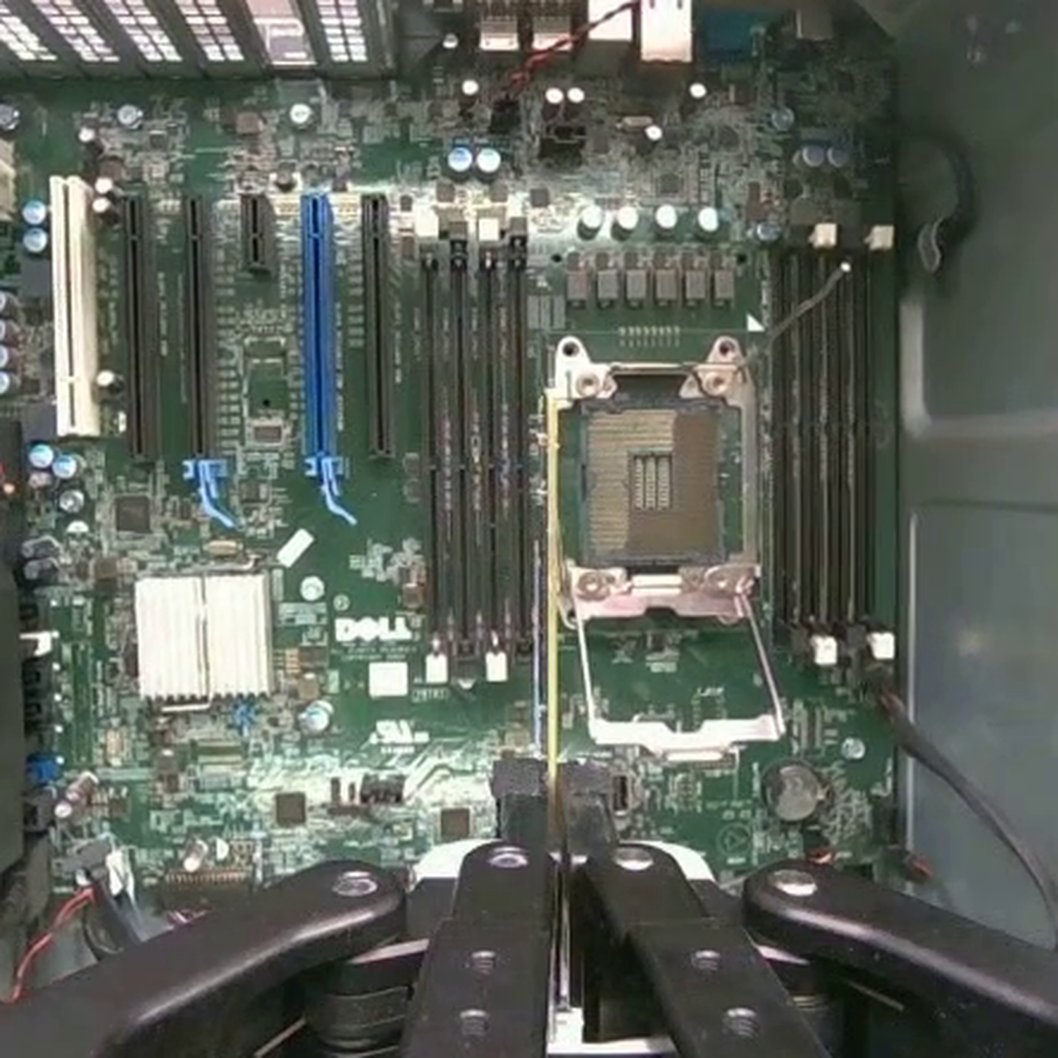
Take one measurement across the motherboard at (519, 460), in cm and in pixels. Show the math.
Real size ≈ 30.4 cm
Endpoints: (28, 487), (892, 441)
Size in the image = √((892 − 28)² + (487 − 441)²) = 865 px
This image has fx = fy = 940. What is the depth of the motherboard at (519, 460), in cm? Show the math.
Depth = focal length × real size / size in the image = 940 × 30.4 / 865 = 33.0 cm
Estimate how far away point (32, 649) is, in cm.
32.0
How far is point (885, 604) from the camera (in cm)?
34.1
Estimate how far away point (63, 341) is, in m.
0.310
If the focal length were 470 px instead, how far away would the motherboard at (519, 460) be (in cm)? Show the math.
Depth = focal length × real size / size in the image = 470 × 30.4 / 865 = 16.5 cm
